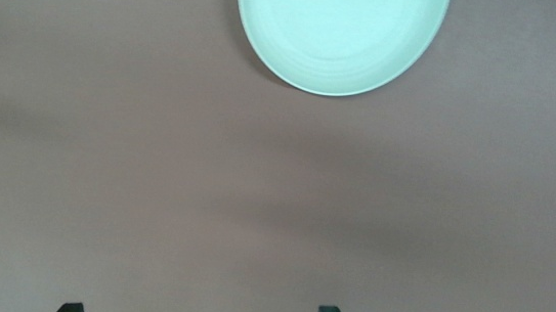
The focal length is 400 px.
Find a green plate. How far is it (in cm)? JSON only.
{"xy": [346, 0], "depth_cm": 44.0}
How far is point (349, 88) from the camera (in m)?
0.465
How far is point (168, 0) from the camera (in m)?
0.443
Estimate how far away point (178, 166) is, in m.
0.515
